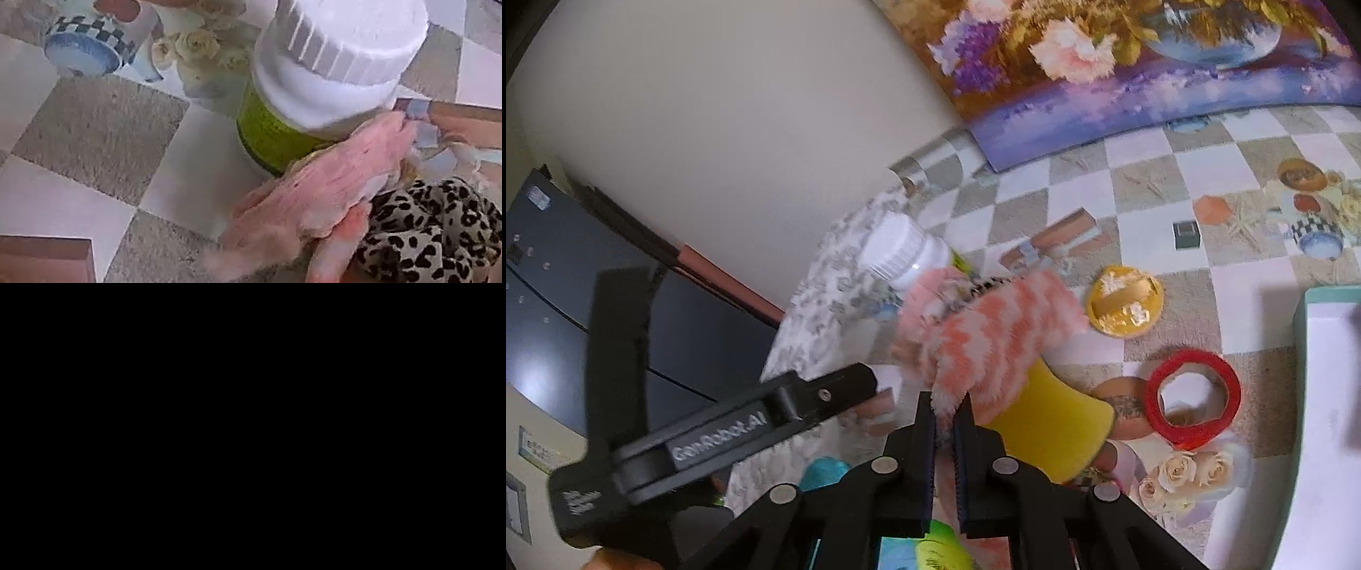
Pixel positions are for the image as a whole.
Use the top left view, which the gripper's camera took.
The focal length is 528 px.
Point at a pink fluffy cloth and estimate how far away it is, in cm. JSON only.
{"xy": [320, 178], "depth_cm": 17.2}
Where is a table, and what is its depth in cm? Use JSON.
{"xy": [79, 144], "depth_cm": 24.2}
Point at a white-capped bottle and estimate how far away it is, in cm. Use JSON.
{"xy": [337, 58], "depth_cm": 15.7}
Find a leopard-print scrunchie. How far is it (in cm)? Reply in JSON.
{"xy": [431, 238], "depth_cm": 17.4}
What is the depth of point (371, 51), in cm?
15.2
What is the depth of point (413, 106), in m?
0.270
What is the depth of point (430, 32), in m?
0.294
